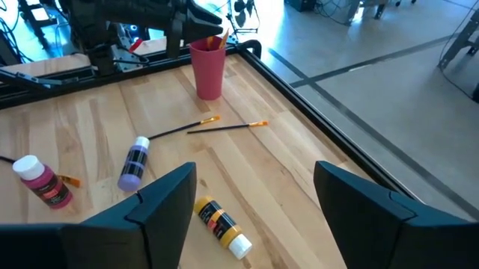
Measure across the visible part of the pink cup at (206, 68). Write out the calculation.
True size ~ 6.3 cm
Edges: (194, 71), (223, 66)
Size in the image = sqrt((223 - 194)**2 + (71 - 66)**2) = 29 px
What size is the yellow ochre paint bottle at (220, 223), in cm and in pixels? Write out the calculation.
True size ~ 10.2 cm
Edges: (200, 198), (245, 254)
Size in the image = sqrt((245 - 200)**2 + (254 - 198)**2) = 72 px
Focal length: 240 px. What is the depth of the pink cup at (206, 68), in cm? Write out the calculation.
Distance from the camera = focal length * true size / size in the image = 240 * 6.3 / 29 = 52.1 cm
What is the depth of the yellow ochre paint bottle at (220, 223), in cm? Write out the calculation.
Distance from the camera = focal length * true size / size in the image = 240 * 10.2 / 72 = 34.0 cm
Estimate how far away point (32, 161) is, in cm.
31.8
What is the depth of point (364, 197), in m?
0.073
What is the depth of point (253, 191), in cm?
41.6
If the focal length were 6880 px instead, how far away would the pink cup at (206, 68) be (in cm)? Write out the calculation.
Distance from the camera = focal length * true size / size in the image = 6880 * 6.3 / 29 = 1494.6 cm
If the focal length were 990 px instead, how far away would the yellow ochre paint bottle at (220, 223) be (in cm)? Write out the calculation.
Distance from the camera = focal length * true size / size in the image = 990 * 10.2 / 72 = 140.2 cm
